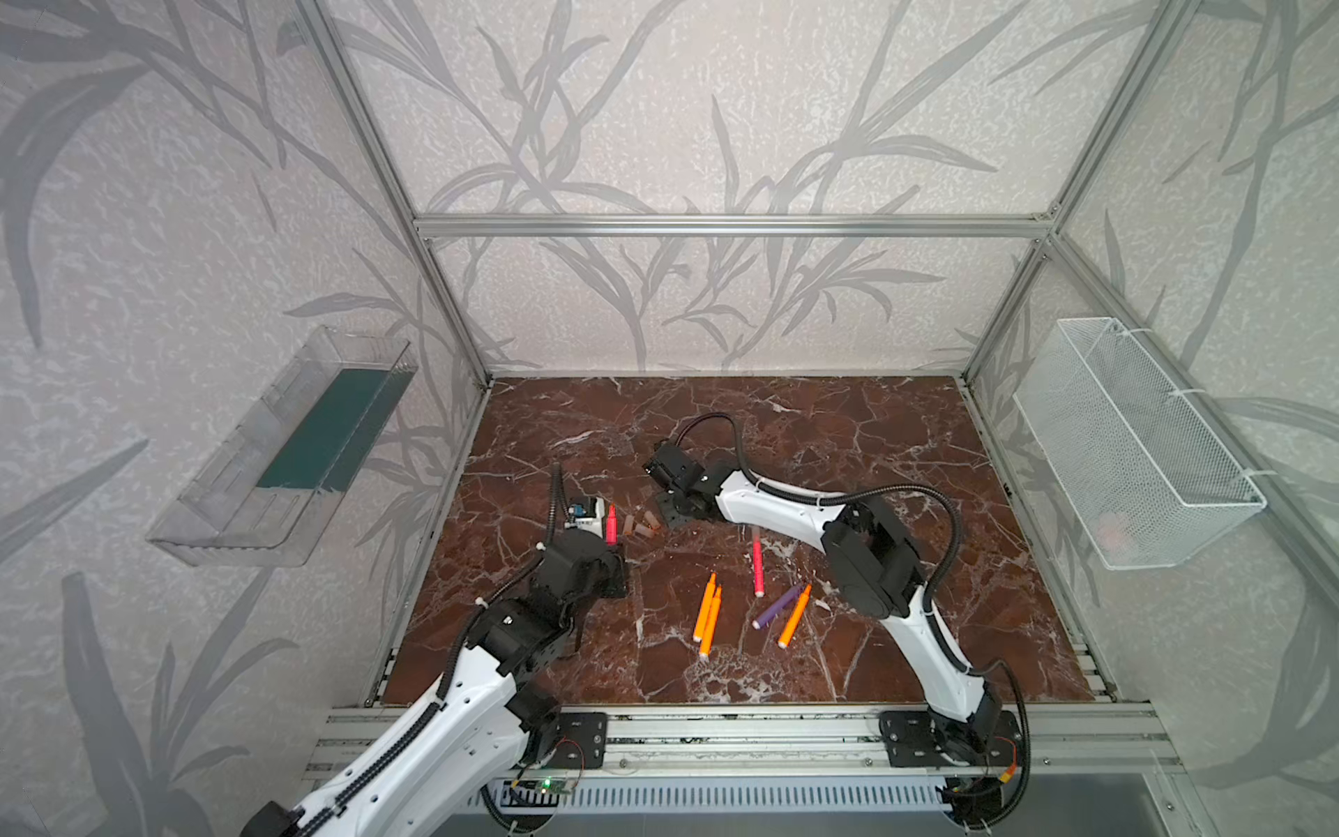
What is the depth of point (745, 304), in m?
1.136
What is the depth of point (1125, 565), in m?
0.720
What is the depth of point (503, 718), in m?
0.632
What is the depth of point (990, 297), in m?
1.121
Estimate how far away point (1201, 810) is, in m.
0.708
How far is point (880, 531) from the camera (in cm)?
61.3
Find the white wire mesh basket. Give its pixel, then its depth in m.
(1138, 493), 0.784 m
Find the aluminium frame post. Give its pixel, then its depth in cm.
(404, 205), 91.5 cm
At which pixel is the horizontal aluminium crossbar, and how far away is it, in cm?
(426, 226), 95.5 cm
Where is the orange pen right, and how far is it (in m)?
(789, 629), 0.851 m
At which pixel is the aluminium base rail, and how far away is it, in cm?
(572, 742), 74.6 cm
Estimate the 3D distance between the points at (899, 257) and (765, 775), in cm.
95.0
